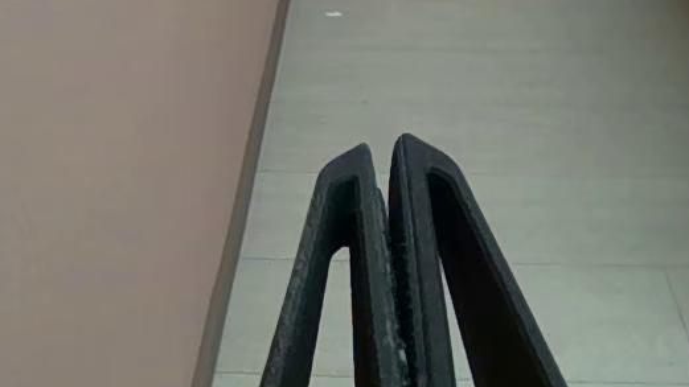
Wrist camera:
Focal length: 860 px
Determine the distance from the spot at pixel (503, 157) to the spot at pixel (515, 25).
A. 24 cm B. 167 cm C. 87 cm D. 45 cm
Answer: D
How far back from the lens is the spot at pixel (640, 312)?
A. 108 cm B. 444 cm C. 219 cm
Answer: A
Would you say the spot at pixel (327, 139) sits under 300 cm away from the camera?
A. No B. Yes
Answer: B
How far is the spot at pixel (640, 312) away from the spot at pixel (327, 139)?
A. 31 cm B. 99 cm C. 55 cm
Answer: C
